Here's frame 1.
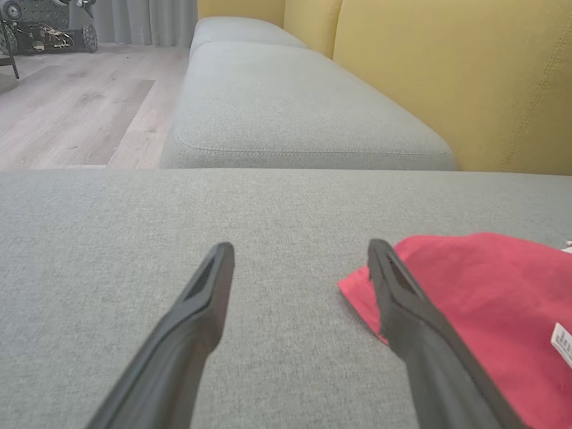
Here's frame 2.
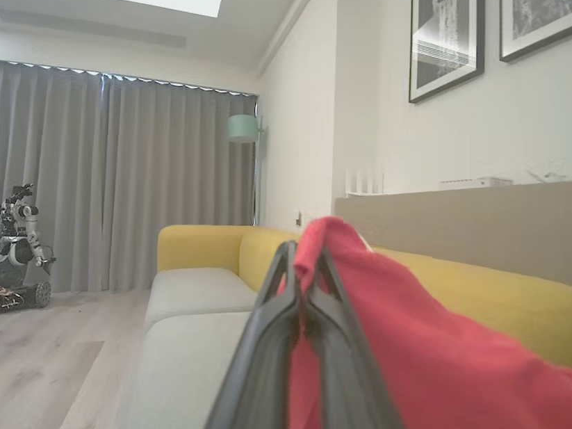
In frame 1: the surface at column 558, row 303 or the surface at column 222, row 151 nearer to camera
the surface at column 558, row 303

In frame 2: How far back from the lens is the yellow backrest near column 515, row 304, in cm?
around 55.4 cm

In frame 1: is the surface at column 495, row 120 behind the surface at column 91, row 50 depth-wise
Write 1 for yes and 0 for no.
0

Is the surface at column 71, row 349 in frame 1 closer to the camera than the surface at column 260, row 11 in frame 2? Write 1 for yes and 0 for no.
1

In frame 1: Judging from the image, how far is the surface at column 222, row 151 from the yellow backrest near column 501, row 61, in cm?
around 53.2 cm

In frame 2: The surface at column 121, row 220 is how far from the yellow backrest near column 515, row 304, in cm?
around 345.7 cm

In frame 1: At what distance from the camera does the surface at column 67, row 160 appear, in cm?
around 117.9 cm

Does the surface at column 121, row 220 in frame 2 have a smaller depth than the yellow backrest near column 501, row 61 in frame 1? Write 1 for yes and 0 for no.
0

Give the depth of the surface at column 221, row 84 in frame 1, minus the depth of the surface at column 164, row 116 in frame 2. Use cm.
-271.6 cm

